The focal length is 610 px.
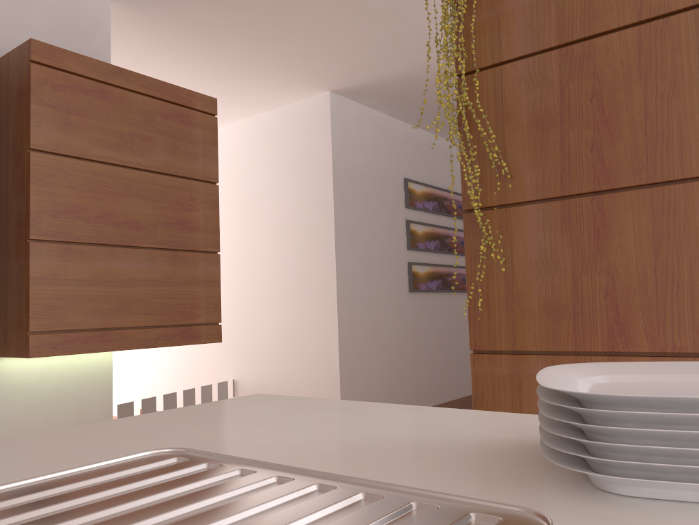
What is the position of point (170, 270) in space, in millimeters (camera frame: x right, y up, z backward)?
(-800, -35, -2704)

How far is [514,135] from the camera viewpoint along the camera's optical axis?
1658 mm

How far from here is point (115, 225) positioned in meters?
2.51

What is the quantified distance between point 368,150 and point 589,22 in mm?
3166

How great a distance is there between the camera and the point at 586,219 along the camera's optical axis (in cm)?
153

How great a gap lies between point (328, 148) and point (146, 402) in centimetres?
211

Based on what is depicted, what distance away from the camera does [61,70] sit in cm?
239

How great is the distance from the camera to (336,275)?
13.9 ft

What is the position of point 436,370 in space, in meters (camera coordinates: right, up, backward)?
(0.75, -0.93, -5.22)

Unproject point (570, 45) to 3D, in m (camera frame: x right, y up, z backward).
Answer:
(0.58, 0.57, -1.59)

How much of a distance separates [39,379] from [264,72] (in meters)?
2.35

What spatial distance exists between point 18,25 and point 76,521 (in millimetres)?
2808

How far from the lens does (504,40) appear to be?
1686 mm

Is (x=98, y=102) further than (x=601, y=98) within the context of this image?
Yes

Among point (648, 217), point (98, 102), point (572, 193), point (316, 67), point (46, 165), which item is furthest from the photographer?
point (316, 67)

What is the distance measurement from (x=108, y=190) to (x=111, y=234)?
18 centimetres

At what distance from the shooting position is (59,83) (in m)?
2.36

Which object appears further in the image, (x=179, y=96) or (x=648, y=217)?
(x=179, y=96)

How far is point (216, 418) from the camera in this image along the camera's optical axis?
77cm

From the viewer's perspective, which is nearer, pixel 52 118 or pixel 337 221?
pixel 52 118

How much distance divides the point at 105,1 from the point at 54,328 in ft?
5.50

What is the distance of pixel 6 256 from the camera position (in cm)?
234

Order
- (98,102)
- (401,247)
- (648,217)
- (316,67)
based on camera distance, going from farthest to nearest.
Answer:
1. (401,247)
2. (316,67)
3. (98,102)
4. (648,217)
